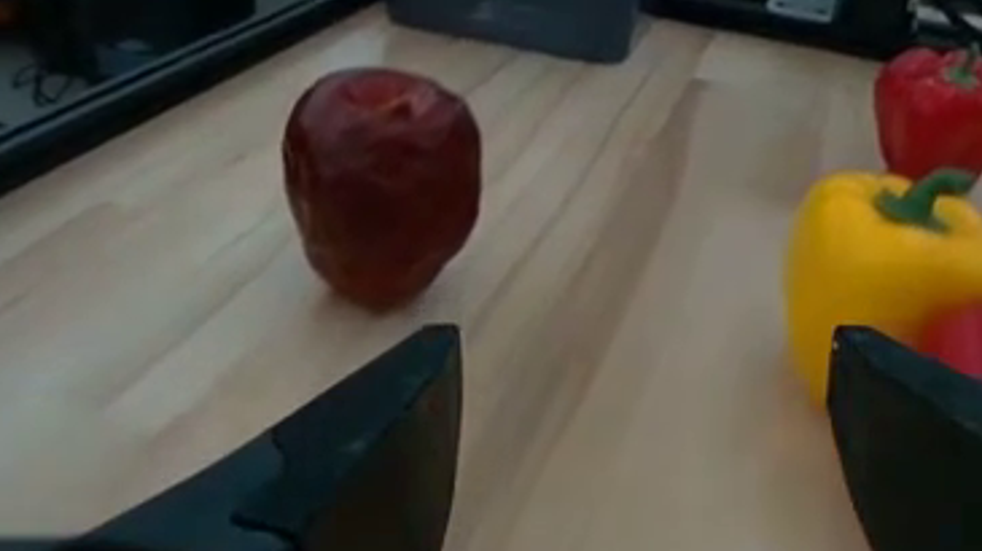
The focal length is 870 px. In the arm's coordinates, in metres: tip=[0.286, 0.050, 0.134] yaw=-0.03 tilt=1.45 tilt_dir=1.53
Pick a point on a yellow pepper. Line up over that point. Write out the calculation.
Yellow pepper: pixel (899, 256)
Spot straight below the gripper: below the image
Gap right in the image ≈ 0.097 m
Gap up in the image ≈ 0.150 m
Image right, in the arm's axes = (cos(yaw), sin(yaw)) = (cos(-0.03), sin(-0.03)) = (1.000, -0.030)
Image up, in the arm's axes = (-sin(yaw), cos(yaw)) = (0.030, 1.000)
Move = gap right × image right + gap up × image up = 0.097 × (1.000, -0.030) + 0.150 × (0.030, 1.000) = (0.102, 0.147) m
Target = tip + move = (0.286, 0.050) + (0.102, 0.147) = (0.388, 0.197) m
Length of the move = √(0.102² + 0.147²) = 0.179 m
Lined up before the move (within 0.02 m)? 0.179 ≥ 0.02, so no
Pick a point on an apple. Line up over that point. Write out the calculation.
Apple: pixel (386, 146)
Spot straight below the gripper: below the image
Gap right in the image ≈ -0.071 m
Gap up in the image ≈ 0.184 m
Image right, in the arm's axes = (cos(yaw), sin(yaw)) = (cos(-0.03), sin(-0.03)) = (1.000, -0.030)
Image up, in the arm's axes = (-sin(yaw), cos(yaw)) = (0.030, 1.000)
Move = gap right × image right + gap up × image up = -0.071 × (1.000, -0.030) + 0.184 × (0.030, 1.000) = (-0.065, 0.186) m
Target = tip + move = (0.286, 0.050) + (-0.065, 0.186) = (0.221, 0.236) m
Length of the move = √((-0.065)² + 0.186²) = 0.197 m
Lined up before the move (within 0.02 m)? 0.197 ≥ 0.02, so no
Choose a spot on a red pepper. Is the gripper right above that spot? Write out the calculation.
Red pepper: pixel (945, 103)
Spot straight below the gripper: below the image
Gap right in the image ≈ 0.175 m
Gap up in the image ≈ 0.319 m
Image right, in the arm's axes = (cos(yaw), sin(yaw)) = (cos(-0.03), sin(-0.03)) = (1.000, -0.030)
Image up, in the arm's axes = (-sin(yaw), cos(yaw)) = (0.030, 1.000)
Move = gap right × image right + gap up × image up = 0.175 × (1.000, -0.030) + 0.319 × (0.030, 1.000) = (0.185, 0.314) m
Target = tip + move = (0.286, 0.050) + (0.185, 0.314) = (0.471, 0.364) m
Length of the move = √(0.185² + 0.314²) = 0.364 m
Lined up (within 0.02 m)? 0.364 ≥ 0.02, so no
